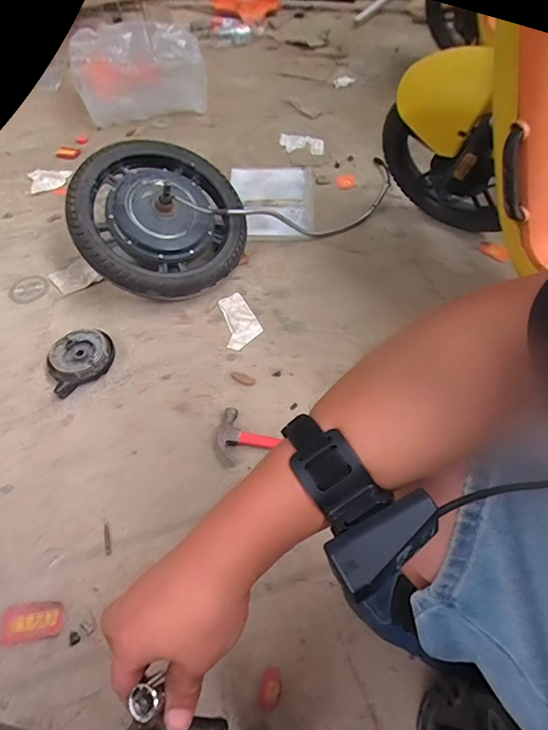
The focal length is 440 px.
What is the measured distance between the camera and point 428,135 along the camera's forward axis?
1209mm

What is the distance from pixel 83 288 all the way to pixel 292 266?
518 mm

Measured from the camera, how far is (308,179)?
4.516ft

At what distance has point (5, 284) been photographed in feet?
3.508

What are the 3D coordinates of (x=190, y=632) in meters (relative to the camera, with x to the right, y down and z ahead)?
(-0.049, 0.157, 0.255)

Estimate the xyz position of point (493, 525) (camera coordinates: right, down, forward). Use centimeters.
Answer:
(15.2, 11.1, 30.1)

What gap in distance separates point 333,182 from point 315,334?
0.682 meters

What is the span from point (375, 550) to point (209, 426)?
61.7 centimetres

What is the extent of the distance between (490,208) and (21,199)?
1.392m

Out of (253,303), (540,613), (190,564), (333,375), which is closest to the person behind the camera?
(190,564)

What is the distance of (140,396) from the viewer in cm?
87.7

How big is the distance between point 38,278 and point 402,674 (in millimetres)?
1108

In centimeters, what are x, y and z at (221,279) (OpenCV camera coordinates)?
(-12.3, -20.3, 103.2)

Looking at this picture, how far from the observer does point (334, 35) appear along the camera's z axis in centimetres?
232.9

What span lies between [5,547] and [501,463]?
29.81 inches

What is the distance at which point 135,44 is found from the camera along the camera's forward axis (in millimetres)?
1365

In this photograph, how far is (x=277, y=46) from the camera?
6.678ft

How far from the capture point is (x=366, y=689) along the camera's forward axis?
597 millimetres

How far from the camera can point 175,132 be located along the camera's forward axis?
5.164 feet

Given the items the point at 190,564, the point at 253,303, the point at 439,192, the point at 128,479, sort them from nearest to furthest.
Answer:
the point at 190,564 < the point at 128,479 < the point at 253,303 < the point at 439,192

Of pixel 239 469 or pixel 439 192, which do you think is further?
pixel 439 192

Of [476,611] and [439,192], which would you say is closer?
[476,611]

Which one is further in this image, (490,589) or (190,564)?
(490,589)
